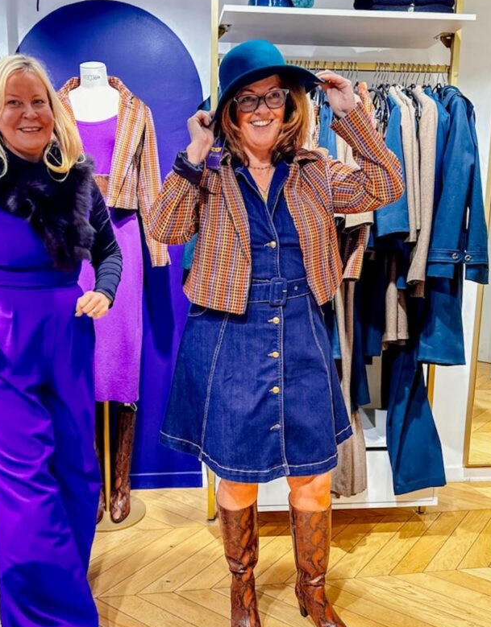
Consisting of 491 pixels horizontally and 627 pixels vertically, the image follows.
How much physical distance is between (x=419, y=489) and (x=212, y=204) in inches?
60.1

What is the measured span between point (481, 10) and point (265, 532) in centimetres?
239

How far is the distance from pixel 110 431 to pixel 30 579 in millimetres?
1175

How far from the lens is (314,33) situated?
2.68 metres

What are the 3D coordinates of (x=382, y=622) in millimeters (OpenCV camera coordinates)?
(424, 957, 2110)

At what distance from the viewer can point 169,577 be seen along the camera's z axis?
2351 millimetres

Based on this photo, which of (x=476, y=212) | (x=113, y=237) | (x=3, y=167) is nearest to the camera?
(x=3, y=167)

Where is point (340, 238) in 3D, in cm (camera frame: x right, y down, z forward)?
(33, -26, 245)

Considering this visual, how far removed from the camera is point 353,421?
261 centimetres

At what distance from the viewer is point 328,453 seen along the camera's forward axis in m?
1.88

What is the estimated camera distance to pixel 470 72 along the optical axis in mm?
3075

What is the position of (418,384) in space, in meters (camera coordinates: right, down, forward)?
(0.66, 0.27, 2.67)

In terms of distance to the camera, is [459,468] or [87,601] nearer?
[87,601]

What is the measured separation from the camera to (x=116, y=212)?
8.72 feet

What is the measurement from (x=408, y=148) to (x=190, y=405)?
1240mm

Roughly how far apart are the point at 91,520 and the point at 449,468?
6.40 feet

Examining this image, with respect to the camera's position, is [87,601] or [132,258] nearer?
[87,601]

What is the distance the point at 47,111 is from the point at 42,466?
2.99 feet

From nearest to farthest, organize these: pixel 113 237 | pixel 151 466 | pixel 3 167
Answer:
pixel 3 167, pixel 113 237, pixel 151 466

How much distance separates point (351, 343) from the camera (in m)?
2.54

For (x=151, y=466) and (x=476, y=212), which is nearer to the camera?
(x=476, y=212)

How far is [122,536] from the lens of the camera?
2.64 m

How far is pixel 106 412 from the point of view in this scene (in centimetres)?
272
